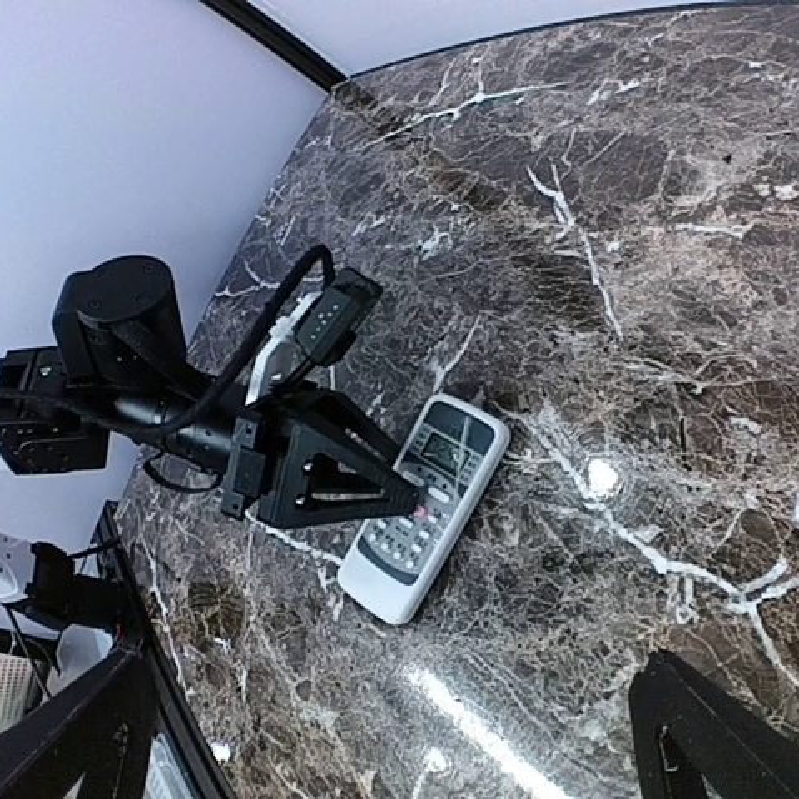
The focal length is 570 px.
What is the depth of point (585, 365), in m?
0.30
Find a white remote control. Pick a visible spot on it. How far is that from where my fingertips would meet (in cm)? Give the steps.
Where the fingertips would meet: pixel (395, 690), depth: about 9.4 cm
White remote control: pixel (455, 448), depth: about 32.3 cm
Forward = object depth - fingertip depth = 32.3 - 9.4 = 22.9 cm
Right of the fingertips: about 3.5 cm
Down from the fingertips: about -2.5 cm
Straight-line distance = sqrt(forward^2 + right^2 + down^2) = sqrt(22.9^2 + 3.5^2 + (-2.5)^2) = 23.3 cm
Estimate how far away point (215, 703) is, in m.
0.43
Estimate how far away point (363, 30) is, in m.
0.62
